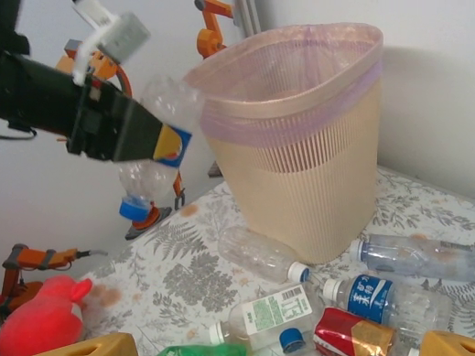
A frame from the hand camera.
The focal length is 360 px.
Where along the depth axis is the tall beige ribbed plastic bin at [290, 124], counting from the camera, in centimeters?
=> 41.1 cm
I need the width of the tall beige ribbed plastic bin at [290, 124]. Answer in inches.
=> 9.9 in
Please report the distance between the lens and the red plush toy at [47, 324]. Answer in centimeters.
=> 51.4 cm
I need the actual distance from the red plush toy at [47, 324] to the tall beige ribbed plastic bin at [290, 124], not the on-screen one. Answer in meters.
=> 0.445 m
